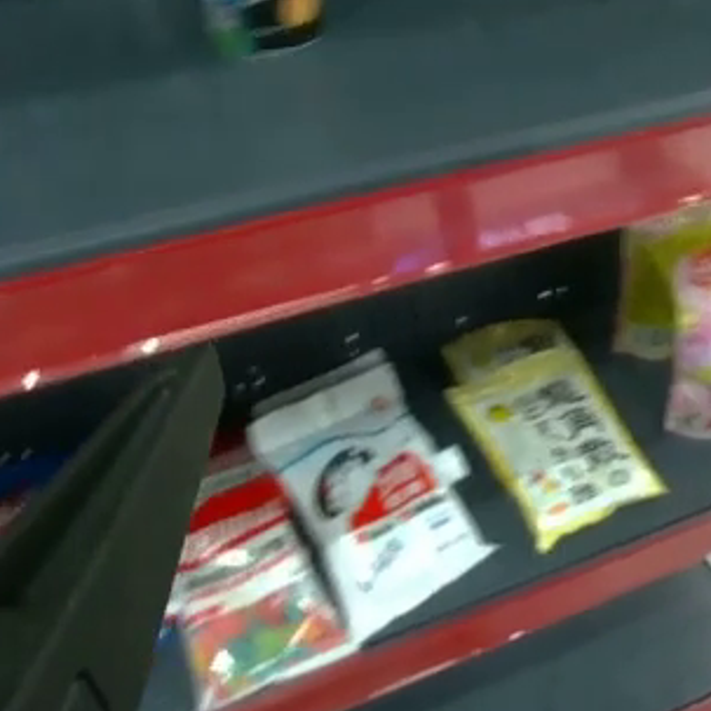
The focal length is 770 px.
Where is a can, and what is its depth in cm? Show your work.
Position in the image: (261, 19)
Opposite edges: (202, 15), (320, 15)
Span in pixels = 320 − 202 = 118 px
Real span ≈ 6.1 cm
Distance from the camera = focal length × real span ÷ span in pixels = 770 × 6.1 ÷ 118 = 39.8 cm
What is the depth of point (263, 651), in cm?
60.6
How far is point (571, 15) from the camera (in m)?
0.436
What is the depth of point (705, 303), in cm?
65.9
